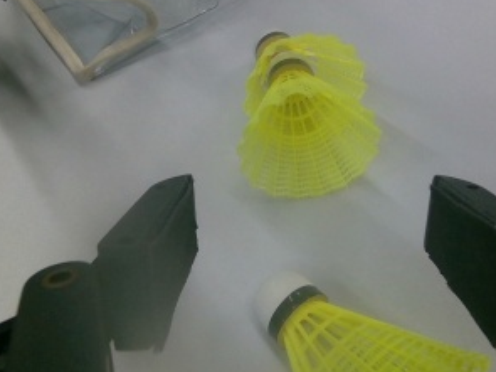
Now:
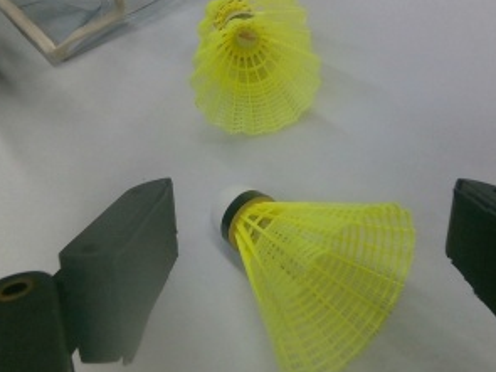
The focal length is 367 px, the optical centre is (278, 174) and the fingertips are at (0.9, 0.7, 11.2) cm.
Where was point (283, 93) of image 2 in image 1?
[332, 152]
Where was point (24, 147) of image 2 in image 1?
[50, 181]
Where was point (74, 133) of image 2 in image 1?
[103, 171]
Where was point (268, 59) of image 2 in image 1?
[316, 110]
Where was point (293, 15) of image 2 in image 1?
[350, 67]
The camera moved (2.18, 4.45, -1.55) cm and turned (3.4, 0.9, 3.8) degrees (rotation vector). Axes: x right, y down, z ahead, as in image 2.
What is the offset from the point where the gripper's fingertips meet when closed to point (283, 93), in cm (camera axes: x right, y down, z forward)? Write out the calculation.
Match in image 1: (332, 152)
Lens distortion: small
With the camera's turn undone = (332, 152) rotated by (-3.4, -0.9, -3.8) degrees = (325, 170)
Shift in y = 170 - 93 = 77 px
Pixels from centre = 170 - 174 = -4 px
Depth = (focal length × move down - pixels from centre × move ahead) / shift = (367 × 4.45 - (-4) × (-1.55)) / 77 = (1633.15 - 6.2) / 77 = 1626.95 / 77 = 21.1 cm
Right of the camera = (x - centre x) × depth / focal length = (283 - 278) × 21.1 / 367 = 0.3 cm
Down from the camera = (y - centre y) × depth / focal length = (93 - 174) × 21.1 / 367 = -4.7 cm
Offset = (right, down, depth) - fingertips = (0.3, -4.7, 21.1) - (0.9, 0.7, 11.2) = (-0.6, -5.4, 9.9) cm
Between the fingers? no
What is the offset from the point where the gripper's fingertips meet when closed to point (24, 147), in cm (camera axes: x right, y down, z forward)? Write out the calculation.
Match in image 1: (50, 181)
Lens distortion: small
With the camera's turn undone = (50, 181) rotated by (-3.4, -0.9, -3.8) degrees = (43, 219)
Shift in y = 219 - 147 = 72 px
Pixels from centre = 219 - 174 = 45 px
Depth = (focal length × move down - pixels from centre × move ahead) / shift = (367 × 4.45 - 45 × (-1.55)) / 72 = (1633.15 - (-69.75)) / 72 = 1702.9 / 72 = 23.7 cm
Right of the camera ≈ -16.6 cm
Down from the camera ≈ -1.8 cm
Offset = (right, down, depth) - fingertips = (-16.6, -1.8, 23.7) - (0.9, 0.7, 11.2) = (-17.5, -2.5, 12.5) cm
Between the fingers? no
